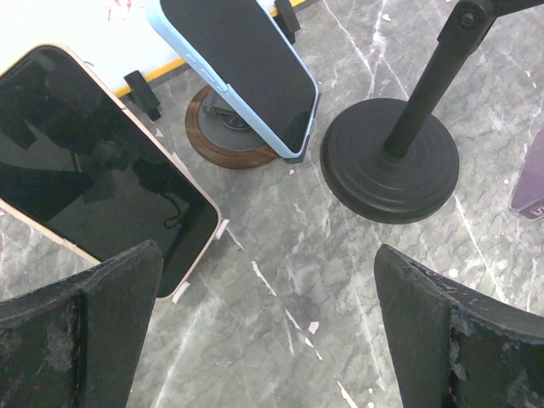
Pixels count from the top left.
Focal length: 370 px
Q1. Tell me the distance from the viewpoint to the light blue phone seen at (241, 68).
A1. Around 235 mm

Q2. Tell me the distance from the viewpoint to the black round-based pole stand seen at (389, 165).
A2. Around 280 mm

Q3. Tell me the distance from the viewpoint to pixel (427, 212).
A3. Around 277 mm

